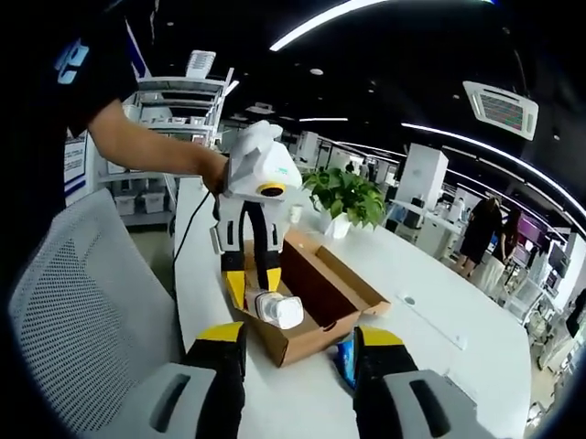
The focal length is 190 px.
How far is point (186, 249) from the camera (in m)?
0.51
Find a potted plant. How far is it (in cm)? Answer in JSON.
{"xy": [351, 200], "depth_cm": 74.7}
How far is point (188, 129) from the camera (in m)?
1.69
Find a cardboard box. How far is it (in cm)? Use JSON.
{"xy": [334, 294], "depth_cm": 37.0}
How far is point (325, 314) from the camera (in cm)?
38.4
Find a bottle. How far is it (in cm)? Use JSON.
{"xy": [277, 310], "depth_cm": 15.7}
